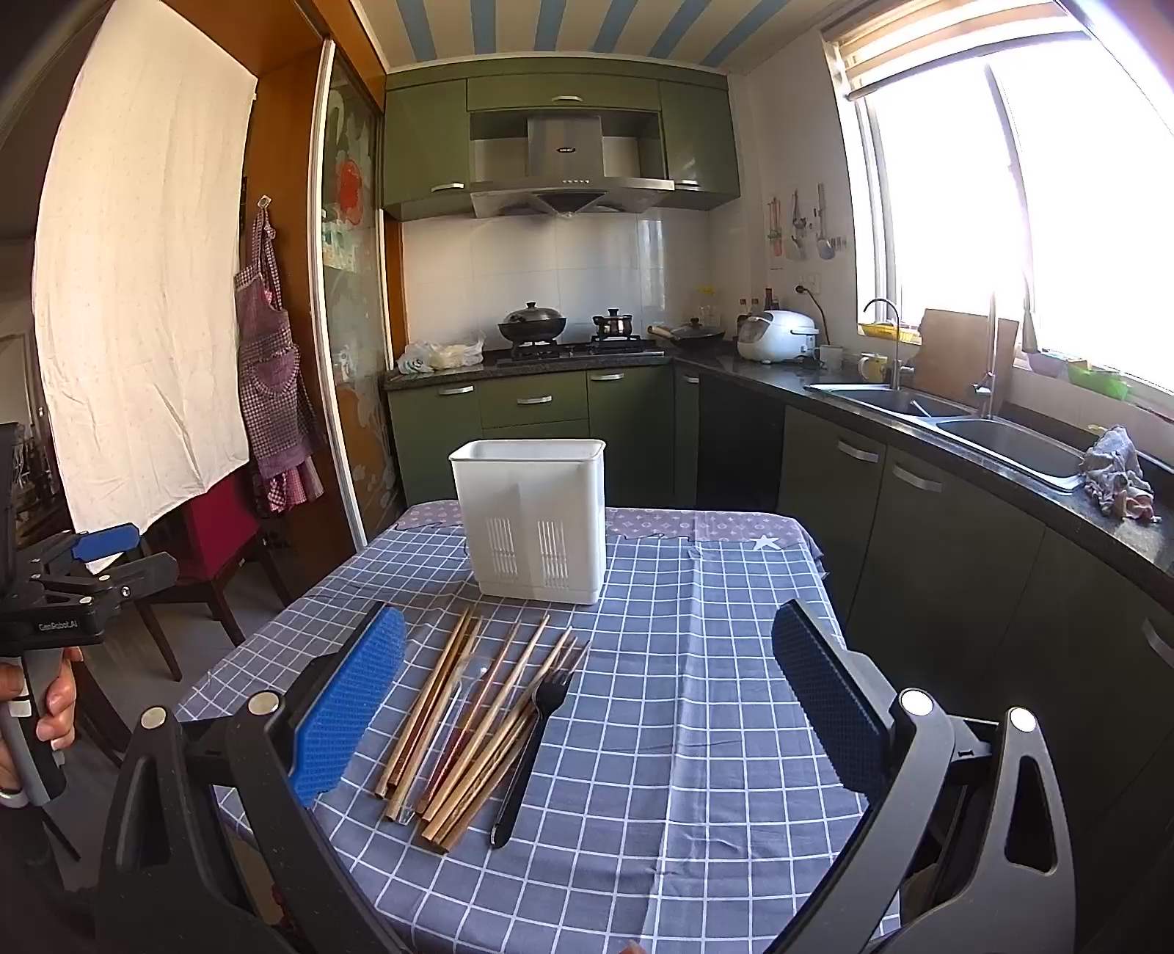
(1) In the real world, how wide is the white rectangular plastic utensil holder?
Solution: ~14.3cm
(2) Give me the depth of the blue checked cloth.
Solution: ~22.9cm
(3) Estimate how far from the lens the black plastic fork is.
Solution: ~32.8cm
